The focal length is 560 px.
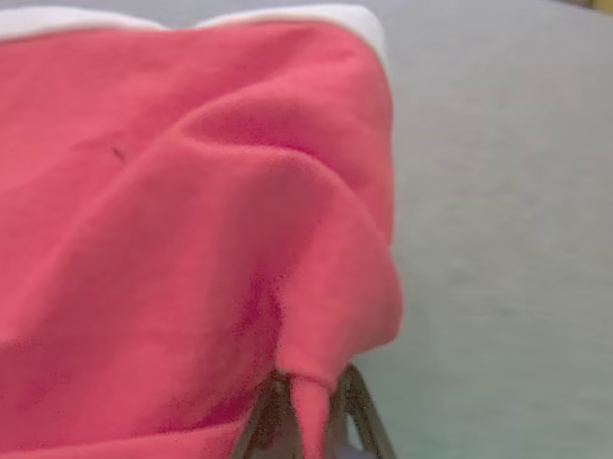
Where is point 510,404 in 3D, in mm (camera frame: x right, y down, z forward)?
(56, 48, 147)

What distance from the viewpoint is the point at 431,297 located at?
0.555 feet

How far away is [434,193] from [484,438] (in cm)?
9.0

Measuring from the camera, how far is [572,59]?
27.6cm

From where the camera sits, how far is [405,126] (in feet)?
0.733

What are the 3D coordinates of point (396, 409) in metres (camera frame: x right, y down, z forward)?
(0.024, 0.048, 0.144)

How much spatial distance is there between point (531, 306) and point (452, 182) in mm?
56

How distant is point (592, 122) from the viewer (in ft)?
0.792

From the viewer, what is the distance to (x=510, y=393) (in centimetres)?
15.0

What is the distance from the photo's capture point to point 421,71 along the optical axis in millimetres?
252

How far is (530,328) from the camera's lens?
0.539ft

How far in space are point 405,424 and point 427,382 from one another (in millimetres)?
14

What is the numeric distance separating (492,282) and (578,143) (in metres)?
0.088

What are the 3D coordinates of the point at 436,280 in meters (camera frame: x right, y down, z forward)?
(0.040, 0.016, 0.174)

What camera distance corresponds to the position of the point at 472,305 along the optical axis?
0.168 meters

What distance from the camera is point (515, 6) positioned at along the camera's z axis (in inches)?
12.04
